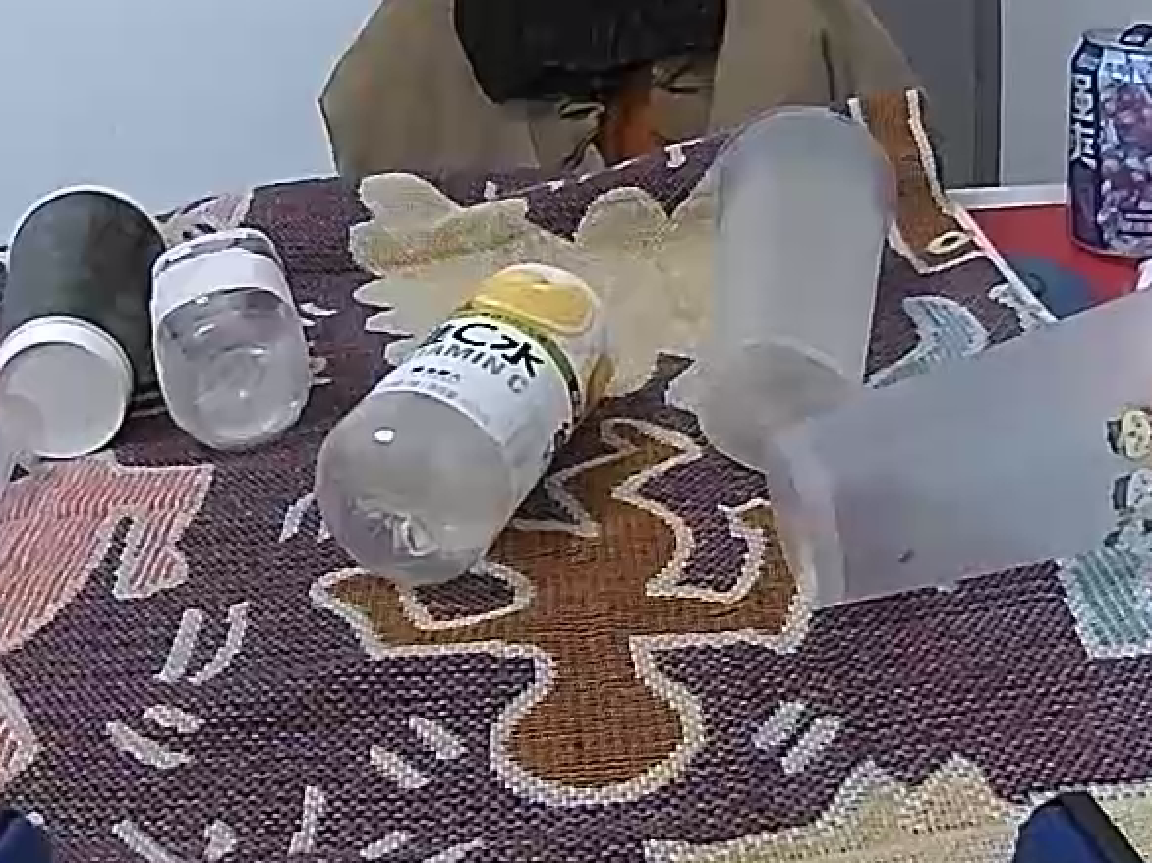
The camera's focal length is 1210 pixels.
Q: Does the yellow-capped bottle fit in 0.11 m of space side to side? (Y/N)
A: Y
